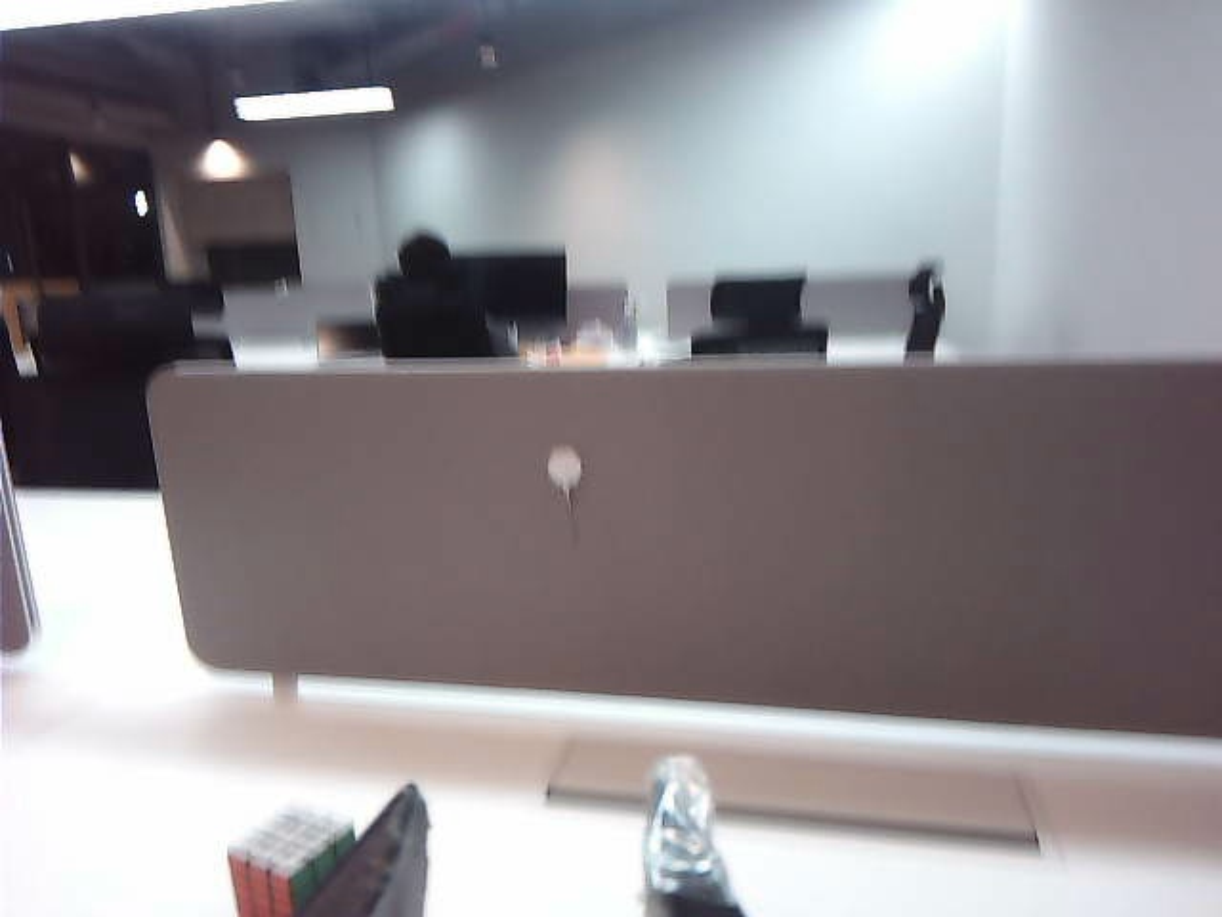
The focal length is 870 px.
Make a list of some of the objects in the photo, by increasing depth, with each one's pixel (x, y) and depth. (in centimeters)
1. rubik's cube: [281, 864]; 55.4 cm
2. gray desk divider panel: [1032, 543]; 69.7 cm
3. black office chair: [83, 421]; 234.9 cm
4. black computer monitor: [526, 287]; 340.0 cm
5. gray desk divider panel: [604, 304]; 356.1 cm
6. ceiling light: [365, 100]; 511.7 cm
7. ceiling light: [222, 161]; 542.9 cm

